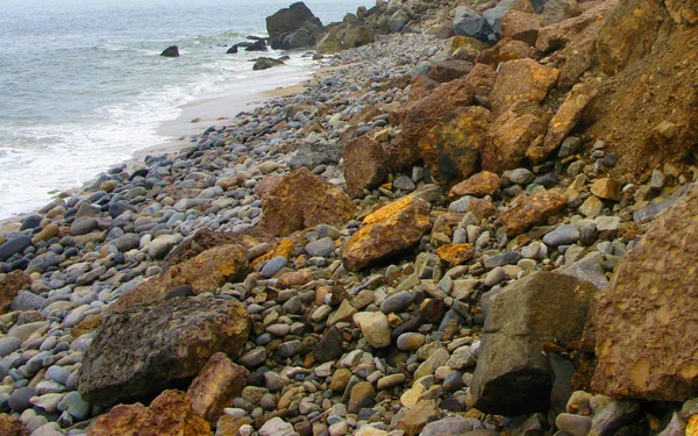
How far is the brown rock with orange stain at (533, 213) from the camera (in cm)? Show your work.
Edges: (502, 225), (565, 194)
Actual span ≈ 40.4 cm
Apparent span = √((565 − 502)² + (225 − 194)²) = 70 px
Focal length ≈ 680 px
Depth = focal length × actual span / apparent span = 680 × 40.4 / 70 = 392.5 cm
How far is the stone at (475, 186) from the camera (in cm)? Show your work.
Edges: (450, 189), (501, 186)
Actual span ≈ 35.4 cm
Apparent span = √((501 − 450)² + (189 − 186)²) = 51 px
Depth = focal length × actual span / apparent span = 680 × 35.4 / 51 = 472.0 cm
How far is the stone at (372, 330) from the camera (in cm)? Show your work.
Edges: (353, 322), (389, 322)
Actual span ≈ 17.6 cm
Apparent span = 389 − 353 = 36 px
Depth = focal length × actual span / apparent span = 680 × 17.6 / 36 = 332.4 cm
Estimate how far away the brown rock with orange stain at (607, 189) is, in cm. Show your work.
Edges: (590, 189), (620, 189)
Actual span ≈ 17.6 cm
Apparent span = 620 − 590 = 30 px
Depth = focal length × actual span / apparent span = 680 × 17.6 / 30 = 398.9 cm
